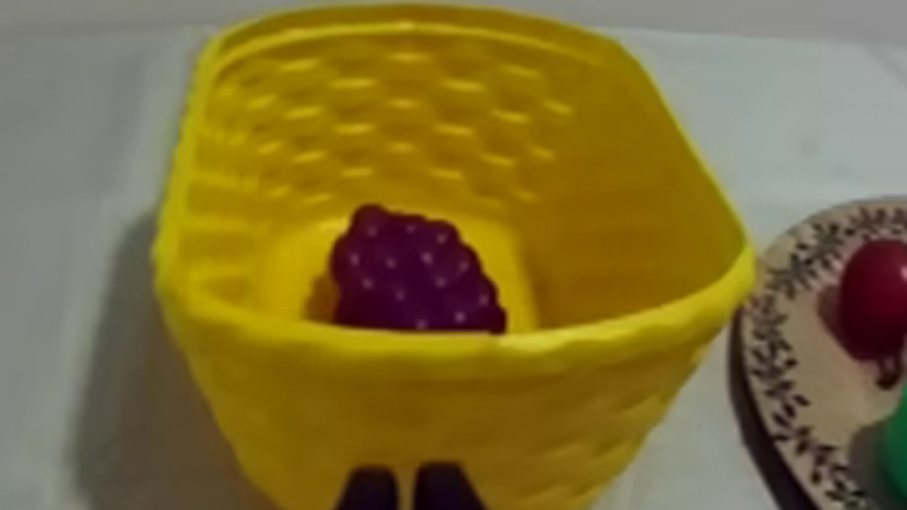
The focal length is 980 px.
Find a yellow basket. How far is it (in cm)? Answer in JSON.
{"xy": [476, 116], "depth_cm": 46.4}
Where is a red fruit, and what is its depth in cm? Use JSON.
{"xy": [418, 287], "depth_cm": 37.4}
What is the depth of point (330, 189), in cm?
47.7
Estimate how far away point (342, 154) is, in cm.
46.8
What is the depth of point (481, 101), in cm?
45.9
